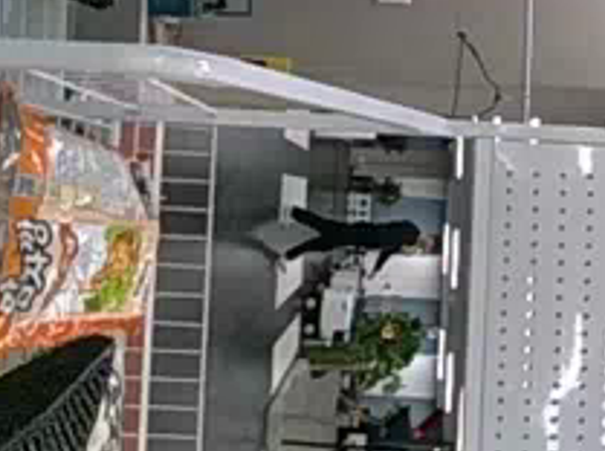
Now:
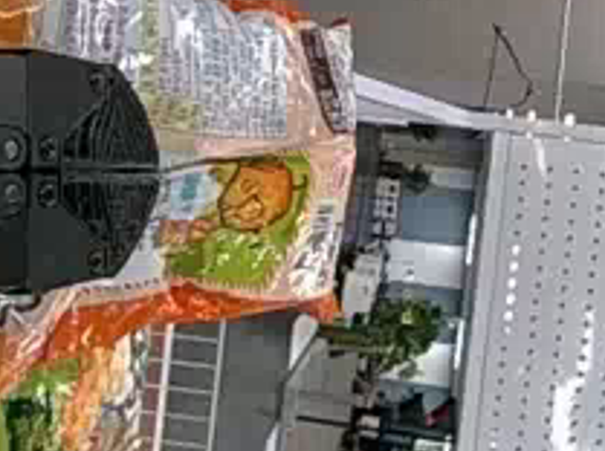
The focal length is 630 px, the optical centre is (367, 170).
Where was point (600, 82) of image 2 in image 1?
[566, 84]
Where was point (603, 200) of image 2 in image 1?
[592, 202]
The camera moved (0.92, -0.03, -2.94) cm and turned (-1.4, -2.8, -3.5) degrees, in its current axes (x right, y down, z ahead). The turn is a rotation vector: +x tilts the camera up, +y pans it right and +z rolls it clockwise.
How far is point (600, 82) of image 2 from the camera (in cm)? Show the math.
Match in image 1: (566, 84)
Lens distortion: small
Corrected for the turn = (566, 84) rotated by (1.4, 2.8, 3.5) degrees = (607, 80)
Parallax in x = 607 − 600 = 7 px, too small to triangulate
Depth by eye ≈ 220.1 cm
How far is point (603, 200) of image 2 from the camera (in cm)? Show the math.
Match in image 1: (592, 202)
Lens distortion: small
Corrected for the turn = (592, 202) rotated by (1.4, 2.8, 3.5) degrees = (625, 202)
Parallax in x = 625 − 603 = 22 px
Pixels from centre = 625 − 367 = 258 px
Depth = (focal length × move right − pixels from centre × move ahead) ÷ parallax = (630 × 0.92 − 258 × (-2.94)) ÷ 22 = (579.6 − (-758.52)) ÷ 22 = 1338.12 ÷ 22 = 60.8 cm
